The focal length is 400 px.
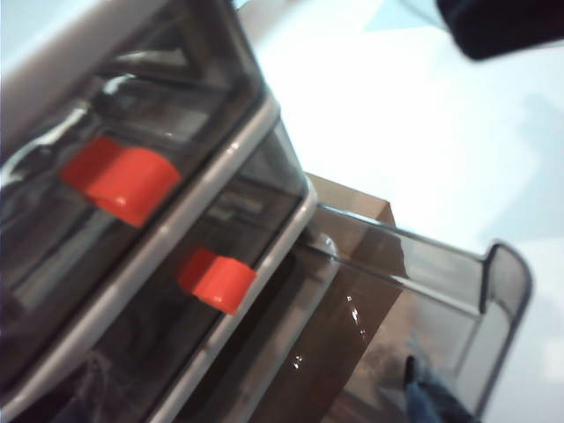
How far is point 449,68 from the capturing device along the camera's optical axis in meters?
0.41

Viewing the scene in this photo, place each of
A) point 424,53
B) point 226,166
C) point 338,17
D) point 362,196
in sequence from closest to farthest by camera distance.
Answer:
point 226,166 → point 362,196 → point 424,53 → point 338,17

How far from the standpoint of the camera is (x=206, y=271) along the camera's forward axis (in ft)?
0.45

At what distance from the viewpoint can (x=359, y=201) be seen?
0.755ft

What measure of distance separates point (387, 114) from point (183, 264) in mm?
319

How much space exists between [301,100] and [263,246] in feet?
1.10

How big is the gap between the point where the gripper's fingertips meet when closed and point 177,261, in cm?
5.7

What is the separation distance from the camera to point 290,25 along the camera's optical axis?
0.59 meters

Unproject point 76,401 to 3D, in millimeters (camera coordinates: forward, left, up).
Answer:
(82, 44, -39)

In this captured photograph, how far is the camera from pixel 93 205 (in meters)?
0.11

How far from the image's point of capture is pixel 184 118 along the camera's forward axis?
0.414 ft

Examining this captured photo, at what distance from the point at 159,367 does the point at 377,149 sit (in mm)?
292

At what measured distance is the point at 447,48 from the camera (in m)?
0.44

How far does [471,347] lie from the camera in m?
0.25

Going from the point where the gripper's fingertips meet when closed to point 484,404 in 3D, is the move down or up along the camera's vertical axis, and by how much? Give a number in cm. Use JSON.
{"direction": "down", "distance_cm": 7.0}

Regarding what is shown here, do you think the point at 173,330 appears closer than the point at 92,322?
No

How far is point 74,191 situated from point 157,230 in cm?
2.5

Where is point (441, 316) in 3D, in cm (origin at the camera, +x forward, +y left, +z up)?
(26.4, -10.0, -6.9)

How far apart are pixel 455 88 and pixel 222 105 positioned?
330 mm

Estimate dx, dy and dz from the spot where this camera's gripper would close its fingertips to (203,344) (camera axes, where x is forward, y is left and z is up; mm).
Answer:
(53, 23, -10)

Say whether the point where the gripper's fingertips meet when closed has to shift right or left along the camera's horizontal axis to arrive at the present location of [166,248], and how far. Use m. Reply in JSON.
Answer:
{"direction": "left", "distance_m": 0.029}

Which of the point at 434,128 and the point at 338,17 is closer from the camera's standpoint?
the point at 434,128

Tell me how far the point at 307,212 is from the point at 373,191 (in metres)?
0.18

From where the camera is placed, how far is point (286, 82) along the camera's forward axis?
50.2 cm

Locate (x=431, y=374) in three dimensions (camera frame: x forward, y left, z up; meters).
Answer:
(0.245, -0.087, -0.099)

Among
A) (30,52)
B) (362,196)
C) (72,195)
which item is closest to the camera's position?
(30,52)

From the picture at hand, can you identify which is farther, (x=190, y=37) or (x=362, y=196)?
(x=362, y=196)
